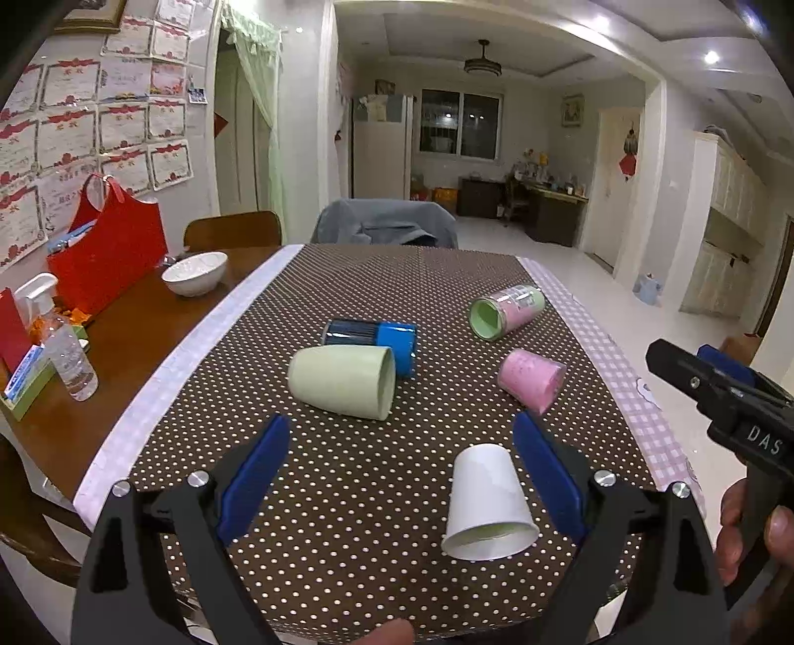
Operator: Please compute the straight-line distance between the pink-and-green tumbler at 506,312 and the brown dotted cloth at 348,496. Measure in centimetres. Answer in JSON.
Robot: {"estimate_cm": 33.1}
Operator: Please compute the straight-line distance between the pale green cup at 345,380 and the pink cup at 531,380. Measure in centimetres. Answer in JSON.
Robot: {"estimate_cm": 20.3}
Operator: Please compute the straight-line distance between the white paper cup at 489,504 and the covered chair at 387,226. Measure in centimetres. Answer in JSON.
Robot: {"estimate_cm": 98.1}
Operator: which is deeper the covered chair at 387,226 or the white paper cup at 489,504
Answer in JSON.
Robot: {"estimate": "covered chair"}
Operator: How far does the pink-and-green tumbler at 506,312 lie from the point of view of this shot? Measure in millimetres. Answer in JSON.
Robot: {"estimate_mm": 434}
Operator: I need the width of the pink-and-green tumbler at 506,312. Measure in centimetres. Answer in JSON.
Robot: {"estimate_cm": 6.4}
